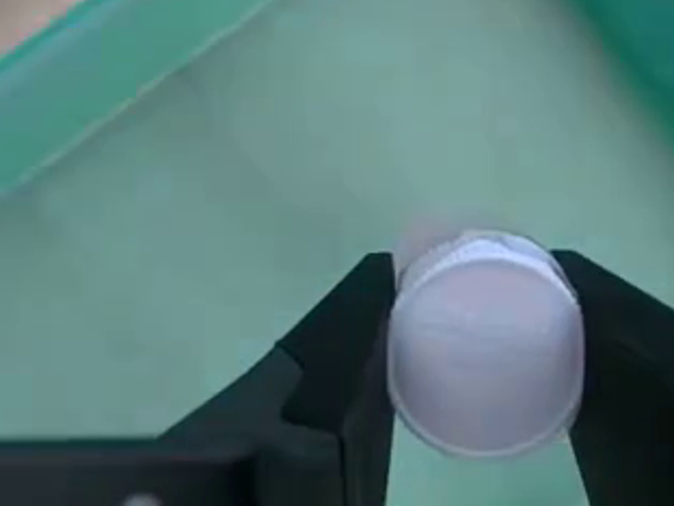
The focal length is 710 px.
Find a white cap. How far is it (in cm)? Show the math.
Location: (487, 334)
Edges: (486, 234), (486, 455)
Size in the image = 455 - 234 = 221 px
True size: about 2.7 cm
Distance from the camera = focal length * true size / size in the image = 710 * 2.7 / 221 = 8.7 cm
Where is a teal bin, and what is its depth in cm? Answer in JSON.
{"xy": [463, 31], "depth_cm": 19.1}
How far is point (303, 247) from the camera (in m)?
0.186
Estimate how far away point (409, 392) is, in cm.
8.5
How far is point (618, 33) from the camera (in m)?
0.192
